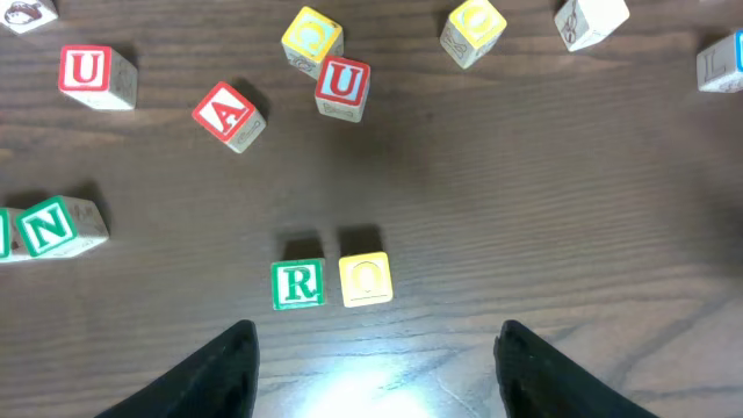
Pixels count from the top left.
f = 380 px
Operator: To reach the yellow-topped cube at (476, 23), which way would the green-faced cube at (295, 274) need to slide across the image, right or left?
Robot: right
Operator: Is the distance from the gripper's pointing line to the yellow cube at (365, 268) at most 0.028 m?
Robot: no
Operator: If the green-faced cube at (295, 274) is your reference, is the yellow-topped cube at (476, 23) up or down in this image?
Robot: up
